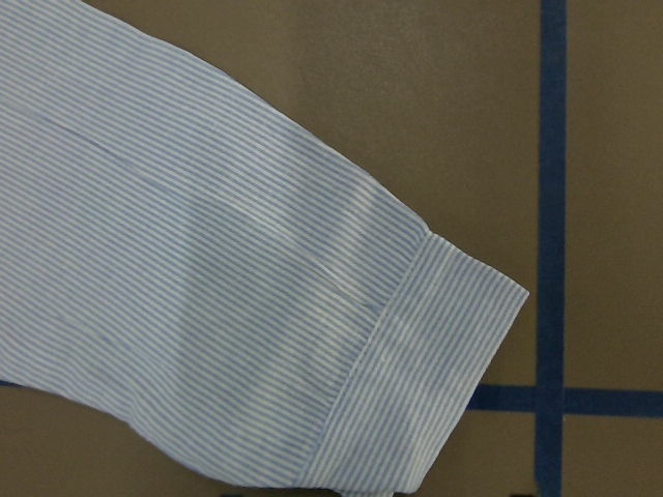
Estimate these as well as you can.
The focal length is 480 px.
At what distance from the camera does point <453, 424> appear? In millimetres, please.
About 176 millimetres.
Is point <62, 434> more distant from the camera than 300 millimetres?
No
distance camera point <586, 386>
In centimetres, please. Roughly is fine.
Looks like 18 centimetres.
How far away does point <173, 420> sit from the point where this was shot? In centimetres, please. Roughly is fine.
I'd estimate 18 centimetres.
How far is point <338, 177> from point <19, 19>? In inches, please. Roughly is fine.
About 6 inches, straight-line.
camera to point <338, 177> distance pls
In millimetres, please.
186 millimetres or so.
